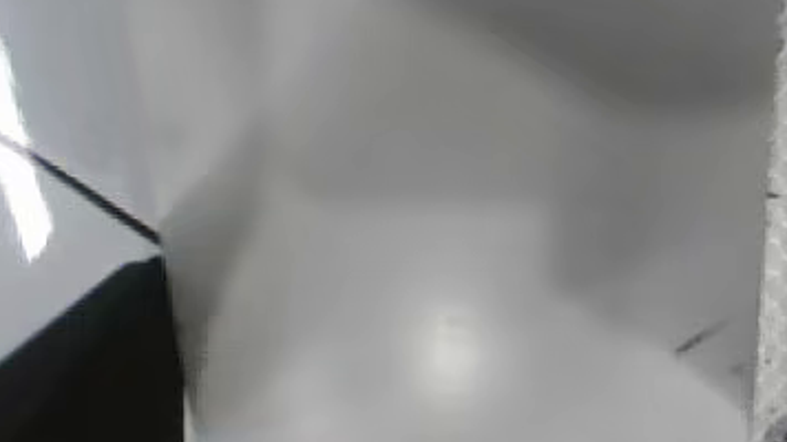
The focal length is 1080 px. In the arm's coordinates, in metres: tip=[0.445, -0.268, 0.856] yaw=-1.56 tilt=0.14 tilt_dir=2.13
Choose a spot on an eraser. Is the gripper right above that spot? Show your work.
Eraser: at (447, 120)
Going straight down, the gripper lands at: (485, 326)
Error right in the picture ≈ -0.003 m
Error up in the picture ≈ 0.031 m
Picture right, in the arm's axes = (cos(yaw), sin(yaw)) = (cos(-1.56), sin(-1.56)) = (0.011, -1.000)
Picture up, in the arm's axes = (-sin(yaw), cos(yaw)) = (1.000, 0.011)
Move = error right × picture right + error up × picture up = -0.003 × (0.011, -1.000) + 0.031 × (1.000, 0.011) = (0.031, 0.003) m
New position = tip + move = (0.445, -0.268) + (0.031, 0.003) = (0.476, -0.265) m
Distance to move = √(0.031² + 0.003²) = 0.031 m
Lined up (within 0.02 m)? 0.031 ≥ 0.02, so no
